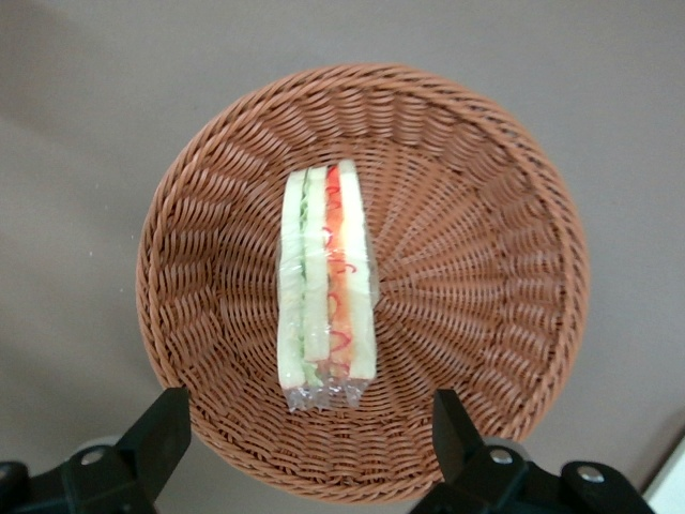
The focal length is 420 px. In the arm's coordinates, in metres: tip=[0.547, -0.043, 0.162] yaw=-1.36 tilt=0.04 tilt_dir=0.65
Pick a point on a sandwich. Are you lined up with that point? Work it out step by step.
Sandwich: pixel (326, 283)
Going straight down, the gripper lands at: (321, 362)
Error right in the image ≈ 0.001 m
Error up in the image ≈ 0.034 m
Image right, in the arm's axes = (cos(yaw), sin(yaw)) = (cos(-1.36), sin(-1.36)) = (0.209, -0.978)
Image up, in the arm's axes = (-sin(yaw), cos(yaw)) = (0.978, 0.209)
Move = error right × image right + error up × image up = 0.001 × (0.209, -0.978) + 0.034 × (0.978, 0.209) = (0.033, 0.006) m
New position = tip + move = (0.547, -0.043) + (0.033, 0.006) = (0.580, -0.037) m
Distance to move = √(0.033² + 0.006²) = 0.034 m
Lined up (within 0.02 m)? 0.034 ≥ 0.02, so no
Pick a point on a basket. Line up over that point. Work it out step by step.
Basket: pixel (482, 269)
Going straight down, the gripper lands at: (321, 362)
Error right in the image ≈ 0.110 m
Error up in the image ≈ 0.029 m
Image right, in the arm's axes = (cos(yaw), sin(yaw)) = (cos(-1.36), sin(-1.36)) = (0.209, -0.978)
Image up, in the arm's axes = (-sin(yaw), cos(yaw)) = (0.978, 0.209)
Move = error right × image right + error up × image up = 0.110 × (0.209, -0.978) + 0.029 × (0.978, 0.209) = (0.051, -0.102) m
New position = tip + move = (0.547, -0.043) + (0.051, -0.102) = (0.598, -0.145) m
Distance to move = √(0.051² + (-0.102)²) = 0.114 m
Already lined up (within 0.02 m)? 0.114 ≥ 0.02, so no
